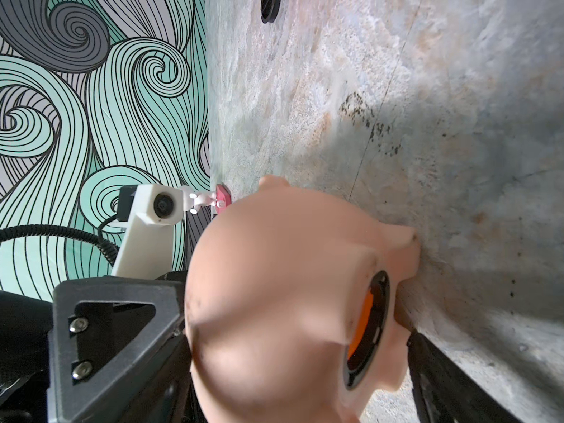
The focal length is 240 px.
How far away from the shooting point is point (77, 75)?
19.97 inches

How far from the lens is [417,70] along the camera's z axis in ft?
0.372

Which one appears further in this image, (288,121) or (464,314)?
(288,121)

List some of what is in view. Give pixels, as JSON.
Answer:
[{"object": "black ring", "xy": [369, 324]}]

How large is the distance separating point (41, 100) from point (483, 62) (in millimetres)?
687

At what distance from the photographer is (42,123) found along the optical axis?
49.6 cm

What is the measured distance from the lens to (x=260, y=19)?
0.273 meters

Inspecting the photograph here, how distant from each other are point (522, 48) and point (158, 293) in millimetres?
180

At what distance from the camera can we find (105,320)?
141 mm

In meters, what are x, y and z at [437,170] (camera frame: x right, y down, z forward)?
(0.072, -0.018, 0.107)

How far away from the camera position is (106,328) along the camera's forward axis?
0.140 metres

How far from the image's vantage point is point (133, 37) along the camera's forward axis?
535mm

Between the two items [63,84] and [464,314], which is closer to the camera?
[464,314]

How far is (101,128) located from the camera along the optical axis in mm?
536

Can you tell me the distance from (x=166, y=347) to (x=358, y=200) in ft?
0.394

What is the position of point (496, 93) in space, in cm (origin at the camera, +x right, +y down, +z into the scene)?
(8.2, -4.2, 8.7)

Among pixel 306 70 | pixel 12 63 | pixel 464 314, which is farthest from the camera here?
pixel 12 63

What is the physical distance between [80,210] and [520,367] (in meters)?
0.694
